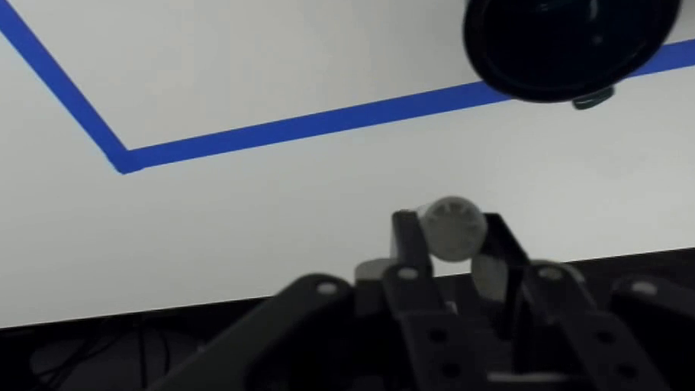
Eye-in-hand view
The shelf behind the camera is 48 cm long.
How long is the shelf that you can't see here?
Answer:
48 cm
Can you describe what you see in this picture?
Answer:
A black gripper holds a small pale round-ended object near a white surface marked with blue lines, with a dark, round, cup-like container at the upper right.
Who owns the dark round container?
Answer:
I can't tell who owns it from the photo.
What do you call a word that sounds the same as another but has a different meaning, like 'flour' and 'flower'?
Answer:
It is called a homophone.
how far apart the spot at <454, 229> and point <85, 155>
Give it in cm. Just the number.
Answer:
44.2
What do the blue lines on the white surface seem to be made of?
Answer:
Adhesive tape
